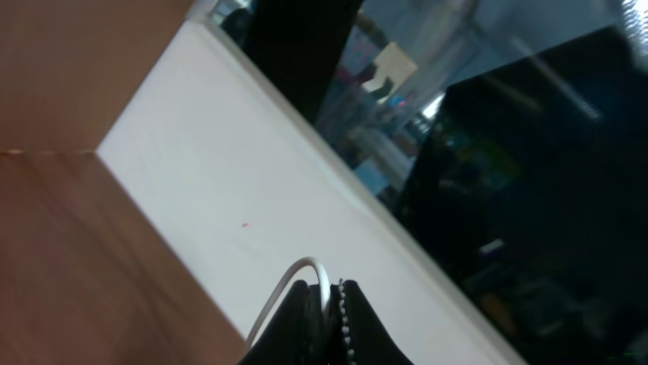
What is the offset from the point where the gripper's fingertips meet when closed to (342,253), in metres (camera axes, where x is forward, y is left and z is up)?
(0.500, -0.030, -0.094)

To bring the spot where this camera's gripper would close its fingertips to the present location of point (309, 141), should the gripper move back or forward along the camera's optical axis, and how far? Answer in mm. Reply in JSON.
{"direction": "forward", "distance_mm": 489}

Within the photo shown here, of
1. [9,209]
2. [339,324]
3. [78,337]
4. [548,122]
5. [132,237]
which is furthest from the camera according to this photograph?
[548,122]

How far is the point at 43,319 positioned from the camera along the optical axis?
43.6cm

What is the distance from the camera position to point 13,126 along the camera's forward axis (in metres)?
0.524

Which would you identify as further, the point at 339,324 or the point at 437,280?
the point at 437,280

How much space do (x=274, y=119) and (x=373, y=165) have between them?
29.8 cm

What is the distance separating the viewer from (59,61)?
19.34 inches

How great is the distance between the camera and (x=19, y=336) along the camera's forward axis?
0.408 meters

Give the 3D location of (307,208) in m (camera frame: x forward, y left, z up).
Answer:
(0.601, 0.035, -0.046)

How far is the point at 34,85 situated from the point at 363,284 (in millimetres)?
615

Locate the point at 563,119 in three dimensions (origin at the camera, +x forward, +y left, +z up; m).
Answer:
(0.742, -0.539, 0.145)

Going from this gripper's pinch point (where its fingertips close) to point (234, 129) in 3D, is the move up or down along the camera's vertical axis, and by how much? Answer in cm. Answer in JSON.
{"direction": "up", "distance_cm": 13.3}

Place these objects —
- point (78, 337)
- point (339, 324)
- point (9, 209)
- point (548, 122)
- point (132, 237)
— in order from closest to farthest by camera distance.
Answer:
1. point (339, 324)
2. point (78, 337)
3. point (9, 209)
4. point (132, 237)
5. point (548, 122)

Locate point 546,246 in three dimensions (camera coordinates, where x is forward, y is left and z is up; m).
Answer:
(0.737, -0.496, -0.144)

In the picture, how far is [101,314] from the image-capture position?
0.493 metres

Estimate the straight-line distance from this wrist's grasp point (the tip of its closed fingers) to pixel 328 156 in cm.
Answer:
49.5

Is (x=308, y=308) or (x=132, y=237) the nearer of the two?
(x=308, y=308)

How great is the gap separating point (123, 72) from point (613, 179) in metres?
1.019

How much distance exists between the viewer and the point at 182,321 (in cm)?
58.4

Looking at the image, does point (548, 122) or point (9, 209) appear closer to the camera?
point (9, 209)

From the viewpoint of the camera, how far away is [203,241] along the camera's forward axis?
0.662m

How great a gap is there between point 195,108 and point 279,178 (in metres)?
0.212

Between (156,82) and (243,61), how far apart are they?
0.607 feet

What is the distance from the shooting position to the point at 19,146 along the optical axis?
560 millimetres

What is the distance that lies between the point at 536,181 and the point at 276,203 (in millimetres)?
584

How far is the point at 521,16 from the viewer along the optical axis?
766 mm
